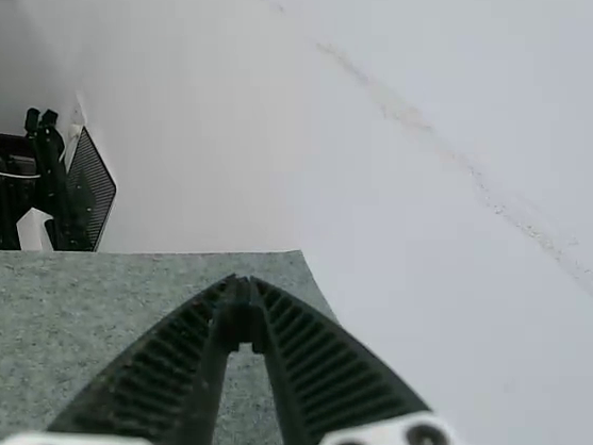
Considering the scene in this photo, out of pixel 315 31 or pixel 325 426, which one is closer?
pixel 325 426

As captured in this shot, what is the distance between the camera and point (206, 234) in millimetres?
715

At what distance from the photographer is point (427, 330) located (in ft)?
1.437

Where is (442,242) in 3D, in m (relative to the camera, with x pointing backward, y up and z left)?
(-0.427, -0.017, -0.127)

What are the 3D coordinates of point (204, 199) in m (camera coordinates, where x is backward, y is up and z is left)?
(-0.719, 0.034, 0.137)

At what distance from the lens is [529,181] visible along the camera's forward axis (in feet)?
1.217

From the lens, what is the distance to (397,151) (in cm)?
46.2

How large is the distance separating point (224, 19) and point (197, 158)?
0.203 metres

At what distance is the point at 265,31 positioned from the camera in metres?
0.615

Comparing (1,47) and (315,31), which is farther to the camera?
(1,47)

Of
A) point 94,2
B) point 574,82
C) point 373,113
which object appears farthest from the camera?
point 94,2

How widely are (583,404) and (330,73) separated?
379mm

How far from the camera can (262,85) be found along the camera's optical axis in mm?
618

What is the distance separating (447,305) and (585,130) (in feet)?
0.564

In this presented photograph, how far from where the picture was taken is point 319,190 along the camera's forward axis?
542mm

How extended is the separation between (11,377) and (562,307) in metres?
0.394

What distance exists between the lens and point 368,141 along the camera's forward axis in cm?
48.8

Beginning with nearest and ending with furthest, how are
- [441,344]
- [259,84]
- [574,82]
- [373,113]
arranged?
[574,82] → [441,344] → [373,113] → [259,84]

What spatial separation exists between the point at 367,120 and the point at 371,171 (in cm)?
5.2

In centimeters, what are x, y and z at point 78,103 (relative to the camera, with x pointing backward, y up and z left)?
(-112.7, 28.0, 51.5)

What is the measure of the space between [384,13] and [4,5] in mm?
1023

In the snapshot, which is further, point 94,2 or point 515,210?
point 94,2

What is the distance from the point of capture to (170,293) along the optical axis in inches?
18.27
